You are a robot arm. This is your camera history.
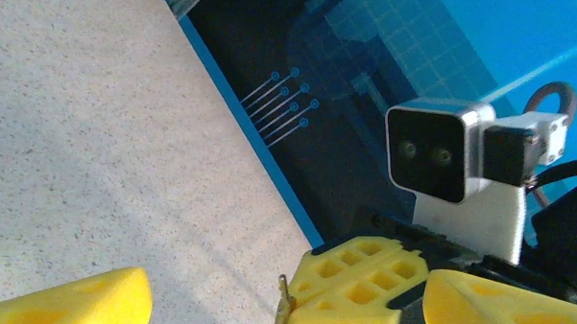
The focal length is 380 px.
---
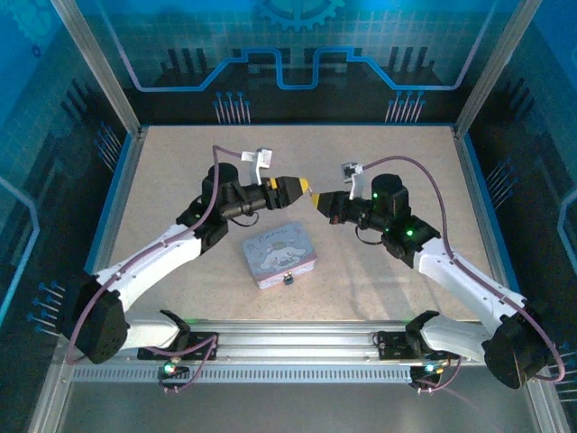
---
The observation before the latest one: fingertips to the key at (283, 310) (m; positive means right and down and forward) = -0.001, 0.034, 0.022
